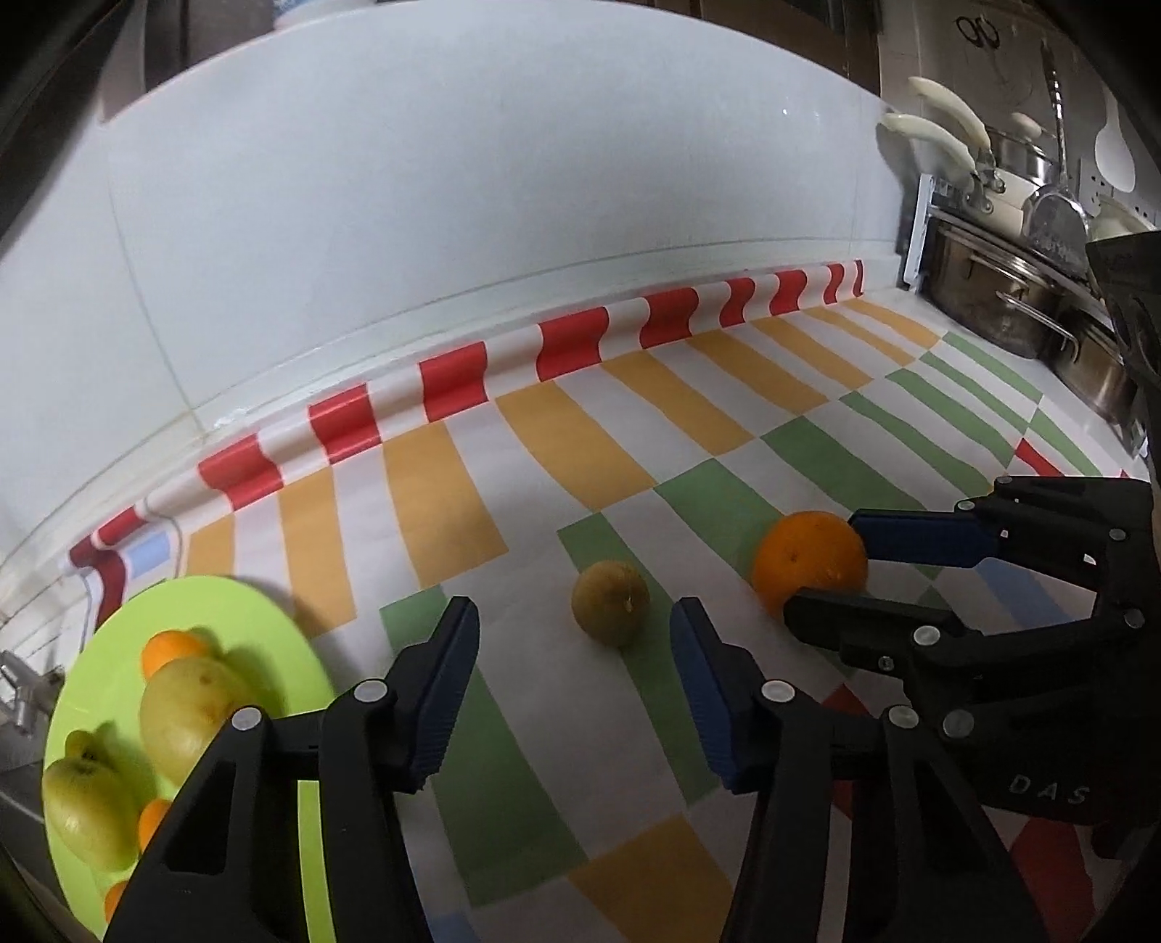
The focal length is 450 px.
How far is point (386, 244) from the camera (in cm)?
19.1
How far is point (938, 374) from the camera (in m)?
0.26
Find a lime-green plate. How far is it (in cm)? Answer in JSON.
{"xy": [240, 617], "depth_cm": 13.6}
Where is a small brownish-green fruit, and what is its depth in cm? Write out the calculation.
Position in the image: (612, 600)
Edges: (593, 639), (628, 563)
Span in the image = sqrt((628 - 593)**2 + (639 - 563)**2) = 84 px
Real span ~ 2.7 cm
Distance from the camera = focal length * real span / span in the image = 450 * 2.7 / 84 = 14.5 cm
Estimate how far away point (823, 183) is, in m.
0.29
